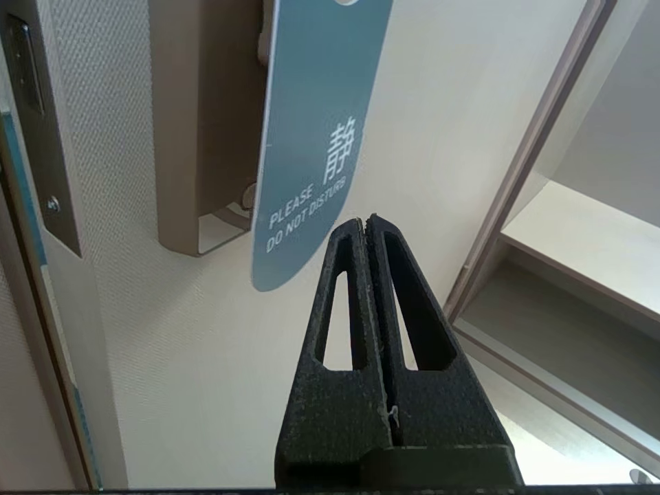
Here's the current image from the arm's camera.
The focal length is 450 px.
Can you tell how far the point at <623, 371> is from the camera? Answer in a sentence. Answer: From the lens, the point at <623, 371> is about 125.7cm away.
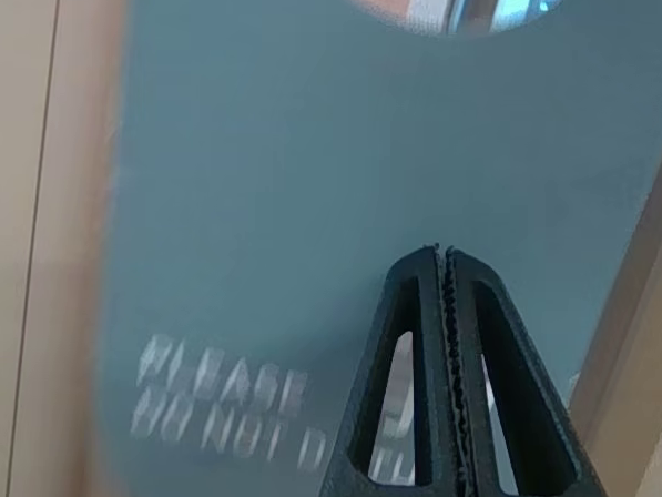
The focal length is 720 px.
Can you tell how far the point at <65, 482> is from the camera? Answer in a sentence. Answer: From the lens, the point at <65, 482> is about 53.5cm away.
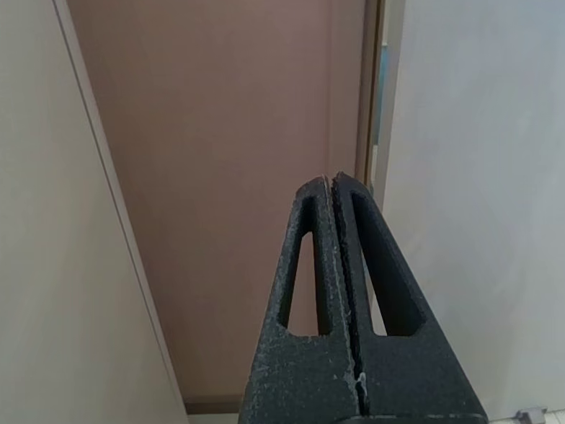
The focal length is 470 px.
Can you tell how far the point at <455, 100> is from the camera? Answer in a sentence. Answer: From the lens, the point at <455, 100> is about 49.2cm away.
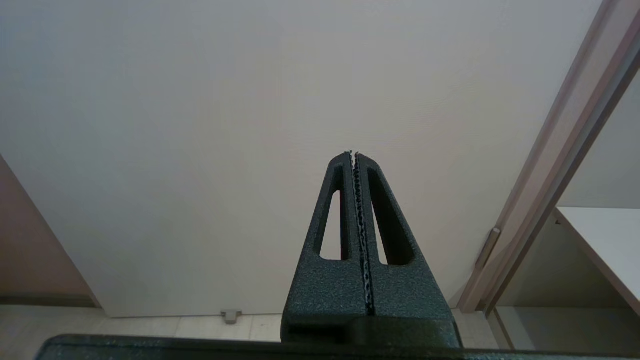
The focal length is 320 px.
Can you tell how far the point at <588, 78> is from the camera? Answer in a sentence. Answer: From the lens, the point at <588, 78> is about 47.9cm away.
